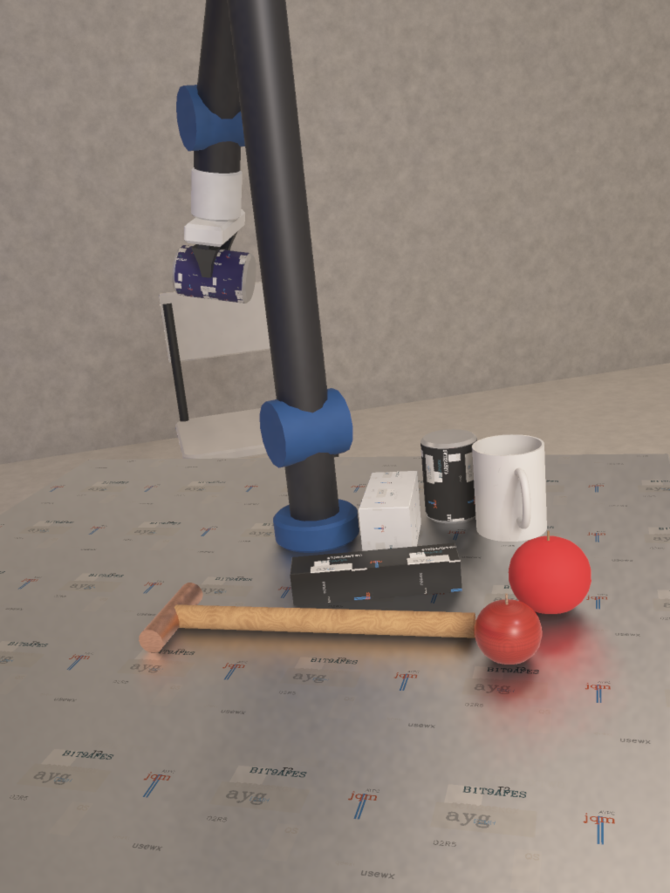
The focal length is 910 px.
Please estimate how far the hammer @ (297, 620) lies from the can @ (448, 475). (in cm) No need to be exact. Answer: 33 cm.
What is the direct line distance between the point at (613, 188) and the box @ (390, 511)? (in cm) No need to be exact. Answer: 395 cm.
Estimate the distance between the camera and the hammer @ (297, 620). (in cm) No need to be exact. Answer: 94 cm.
